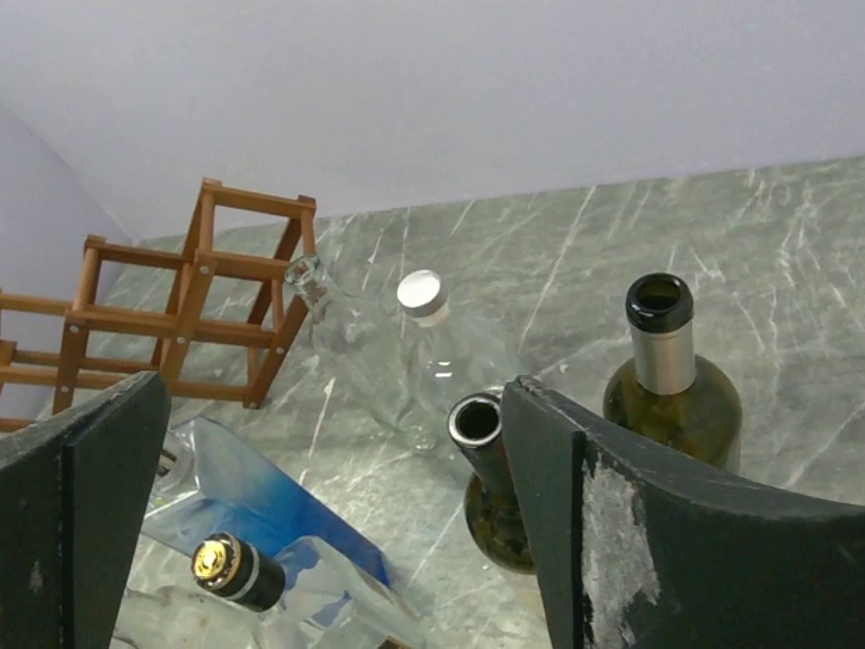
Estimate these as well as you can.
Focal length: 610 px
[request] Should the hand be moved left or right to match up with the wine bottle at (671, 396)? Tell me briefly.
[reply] Right, as far as I can tell.
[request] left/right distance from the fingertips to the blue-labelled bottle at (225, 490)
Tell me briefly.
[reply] Roughly 0.073 m to the left.
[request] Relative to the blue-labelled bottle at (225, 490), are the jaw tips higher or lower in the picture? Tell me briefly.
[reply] The jaw tips are higher in the picture.
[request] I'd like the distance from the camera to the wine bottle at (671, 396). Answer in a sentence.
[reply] I'd say 0.320 m.
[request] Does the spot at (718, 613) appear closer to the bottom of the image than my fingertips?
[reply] Yes.
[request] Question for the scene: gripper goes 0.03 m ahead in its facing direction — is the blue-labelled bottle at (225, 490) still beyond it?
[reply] yes
